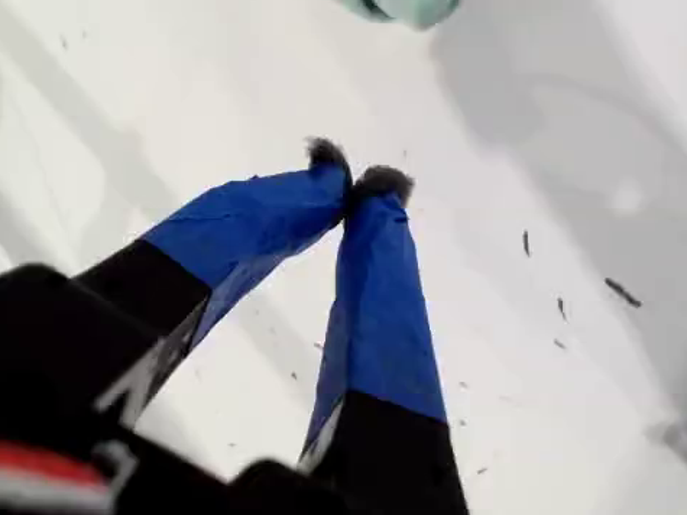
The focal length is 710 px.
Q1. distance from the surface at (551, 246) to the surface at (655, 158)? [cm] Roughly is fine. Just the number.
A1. 5

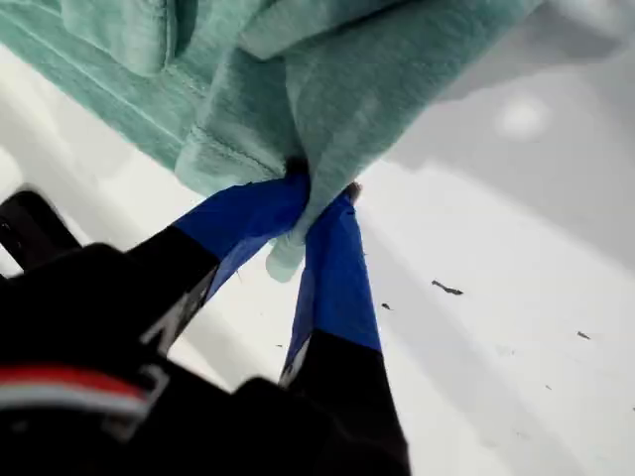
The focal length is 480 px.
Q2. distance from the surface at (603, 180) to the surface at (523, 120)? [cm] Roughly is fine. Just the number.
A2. 3

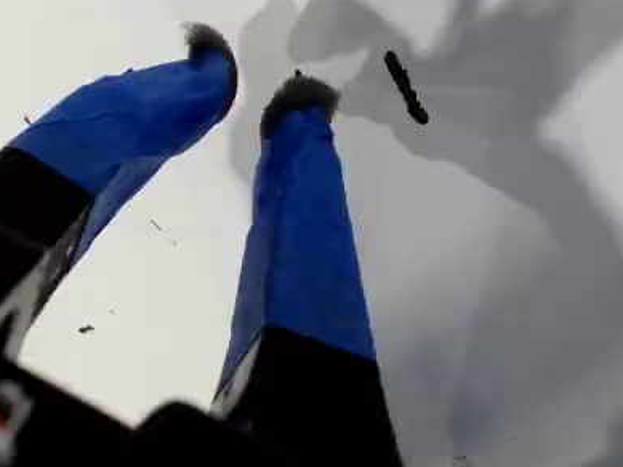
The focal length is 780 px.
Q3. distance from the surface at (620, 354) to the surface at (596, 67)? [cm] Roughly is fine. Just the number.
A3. 6

